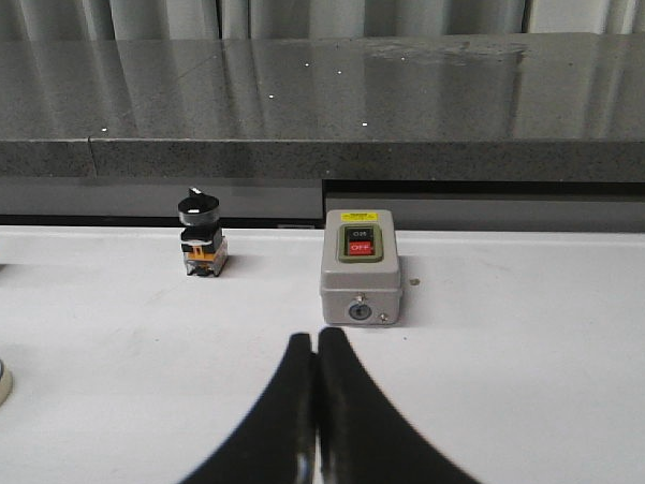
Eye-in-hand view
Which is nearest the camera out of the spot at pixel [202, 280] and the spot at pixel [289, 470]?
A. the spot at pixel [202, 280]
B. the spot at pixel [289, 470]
B. the spot at pixel [289, 470]
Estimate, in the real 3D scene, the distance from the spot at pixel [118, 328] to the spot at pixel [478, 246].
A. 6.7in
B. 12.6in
B. 12.6in
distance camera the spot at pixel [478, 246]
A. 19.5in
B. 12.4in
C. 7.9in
A. 19.5in
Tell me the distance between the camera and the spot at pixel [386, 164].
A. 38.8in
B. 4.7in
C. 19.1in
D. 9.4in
C. 19.1in
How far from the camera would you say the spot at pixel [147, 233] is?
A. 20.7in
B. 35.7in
A. 20.7in
